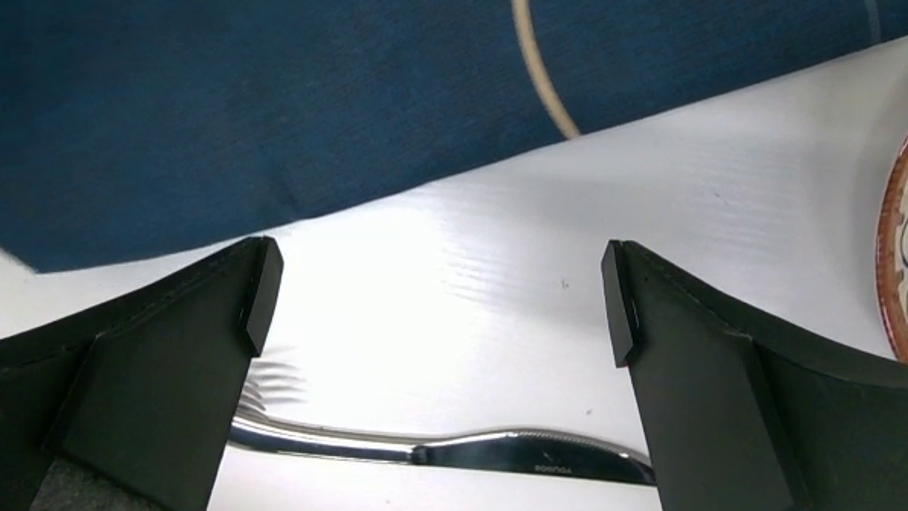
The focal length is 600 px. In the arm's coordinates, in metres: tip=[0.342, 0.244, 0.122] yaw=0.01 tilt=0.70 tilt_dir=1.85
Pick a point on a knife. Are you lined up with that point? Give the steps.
Knife: at (540, 455)
Spot straight below the gripper: (505, 173)
Offset right in the picture: about 0.019 m
Offset up in the picture: about -0.135 m
Picture right, in the arm's axes = (cos(yaw), sin(yaw)) = (cos(0.01), sin(0.01)) = (1.000, 0.010)
Picture up, in the arm's axes = (-sin(yaw), cos(yaw)) = (-0.010, 1.000)
Move = offset right * picture right + offset up * picture up = 0.019 * (1.000, 0.010) + (-0.135) * (-0.010, 1.000) = (0.020, -0.135) m
Target = tip + move = (0.342, 0.244) + (0.020, -0.135) = (0.362, 0.109) m
Distance to move = sqrt(0.020^2 + (-0.135)^2) = 0.136 m
Lined up (within 0.02 m)? 0.136 >= 0.02, so no
